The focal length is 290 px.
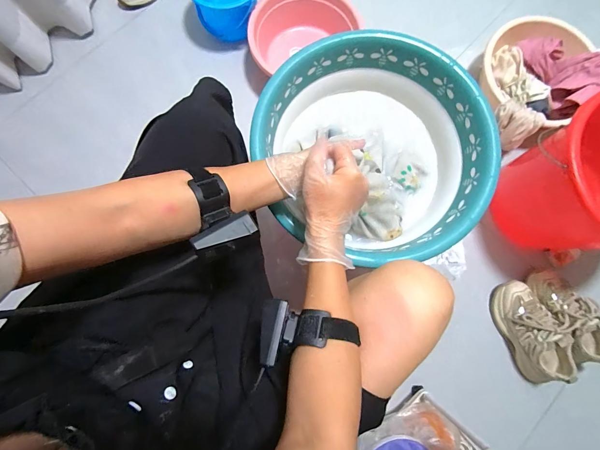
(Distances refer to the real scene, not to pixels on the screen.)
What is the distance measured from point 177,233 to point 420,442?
2.243 ft

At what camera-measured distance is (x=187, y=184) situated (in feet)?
1.033

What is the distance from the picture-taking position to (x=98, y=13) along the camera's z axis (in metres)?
0.895

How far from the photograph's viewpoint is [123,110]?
0.948m

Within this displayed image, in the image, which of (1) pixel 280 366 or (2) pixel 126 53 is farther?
(2) pixel 126 53

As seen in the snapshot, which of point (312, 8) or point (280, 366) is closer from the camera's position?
point (280, 366)

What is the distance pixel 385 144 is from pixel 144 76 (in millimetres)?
803

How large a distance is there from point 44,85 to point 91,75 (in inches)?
5.17

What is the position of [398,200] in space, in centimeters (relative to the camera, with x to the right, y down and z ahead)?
(18.1, -4.5, 54.0)

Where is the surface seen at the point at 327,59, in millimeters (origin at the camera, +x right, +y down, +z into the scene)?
(47, -278, 493)

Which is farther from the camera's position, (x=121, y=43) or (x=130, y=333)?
(x=121, y=43)

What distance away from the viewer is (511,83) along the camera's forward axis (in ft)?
2.738

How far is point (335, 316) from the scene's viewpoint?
0.975ft

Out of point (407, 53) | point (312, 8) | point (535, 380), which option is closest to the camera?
point (407, 53)

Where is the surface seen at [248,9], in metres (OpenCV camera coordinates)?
(-0.139, -0.582, 0.793)

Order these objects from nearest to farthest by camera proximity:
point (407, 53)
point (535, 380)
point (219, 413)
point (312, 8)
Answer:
1. point (219, 413)
2. point (407, 53)
3. point (535, 380)
4. point (312, 8)

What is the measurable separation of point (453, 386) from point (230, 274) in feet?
2.553

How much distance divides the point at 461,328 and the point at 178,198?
3.053 ft

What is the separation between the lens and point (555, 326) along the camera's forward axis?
27.30 inches

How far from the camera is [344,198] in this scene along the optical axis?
338 mm

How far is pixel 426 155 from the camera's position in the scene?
1.814 ft

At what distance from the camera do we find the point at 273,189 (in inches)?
14.31

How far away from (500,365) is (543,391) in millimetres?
104
